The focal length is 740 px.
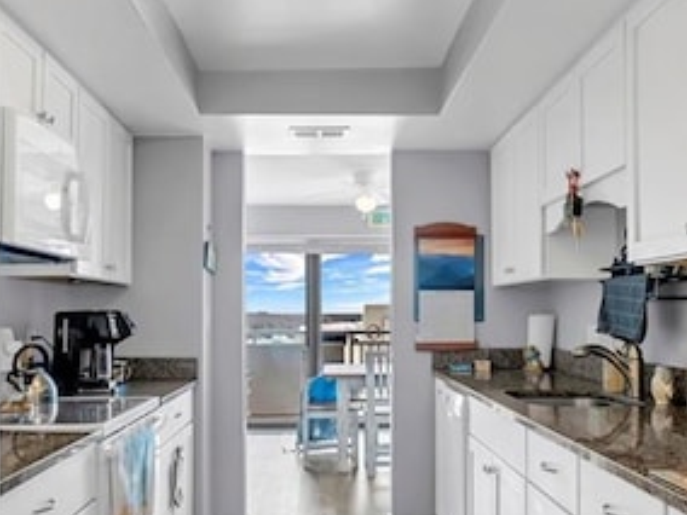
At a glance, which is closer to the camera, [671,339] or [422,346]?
[671,339]

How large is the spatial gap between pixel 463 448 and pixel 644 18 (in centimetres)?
200

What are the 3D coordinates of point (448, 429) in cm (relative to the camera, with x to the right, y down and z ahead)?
(54, 89, 376)

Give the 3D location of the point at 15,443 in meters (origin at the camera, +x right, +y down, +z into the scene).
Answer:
(-0.84, 0.48, 1.83)

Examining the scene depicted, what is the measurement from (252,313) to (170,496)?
15.6ft

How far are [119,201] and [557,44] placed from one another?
6.98ft

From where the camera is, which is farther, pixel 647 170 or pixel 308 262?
pixel 308 262

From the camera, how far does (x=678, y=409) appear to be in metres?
2.44

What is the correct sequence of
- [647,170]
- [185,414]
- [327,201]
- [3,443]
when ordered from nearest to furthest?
[3,443]
[647,170]
[185,414]
[327,201]

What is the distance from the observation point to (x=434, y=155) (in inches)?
169

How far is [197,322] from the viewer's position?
3.83m

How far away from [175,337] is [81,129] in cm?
126

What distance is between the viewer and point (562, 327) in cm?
390

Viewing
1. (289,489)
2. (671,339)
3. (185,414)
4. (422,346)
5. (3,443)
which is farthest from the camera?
(289,489)

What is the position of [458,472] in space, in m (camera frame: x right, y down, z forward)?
(0.55, 1.05, 3.51)

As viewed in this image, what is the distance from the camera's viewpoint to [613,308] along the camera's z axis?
289 centimetres

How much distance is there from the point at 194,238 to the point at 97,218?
0.71 m

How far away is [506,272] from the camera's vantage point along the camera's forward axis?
12.7 feet

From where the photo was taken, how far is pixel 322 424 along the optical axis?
21.1 feet

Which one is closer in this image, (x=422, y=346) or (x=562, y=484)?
(x=562, y=484)

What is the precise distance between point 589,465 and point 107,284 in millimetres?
2657

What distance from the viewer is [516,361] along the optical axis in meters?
4.16

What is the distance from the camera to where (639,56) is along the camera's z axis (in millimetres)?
2271
